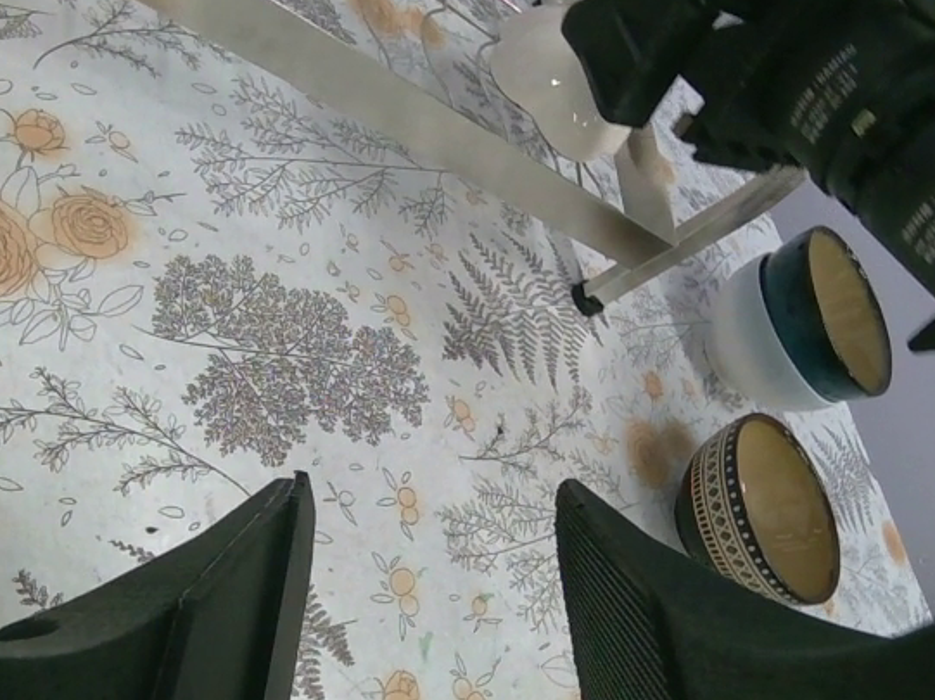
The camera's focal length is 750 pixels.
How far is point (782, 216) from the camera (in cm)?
79.7
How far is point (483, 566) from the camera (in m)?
0.339
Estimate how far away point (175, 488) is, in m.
0.259
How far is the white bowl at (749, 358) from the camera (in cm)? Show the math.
Physical size ≈ 9.6 cm
Edges: (725, 283), (781, 408)
Size in the image = √((781 − 725)² + (408 − 283)²) = 137 px
Depth = focal length × physical size ÷ size in the image = 750 × 9.6 ÷ 137 = 52.6 cm
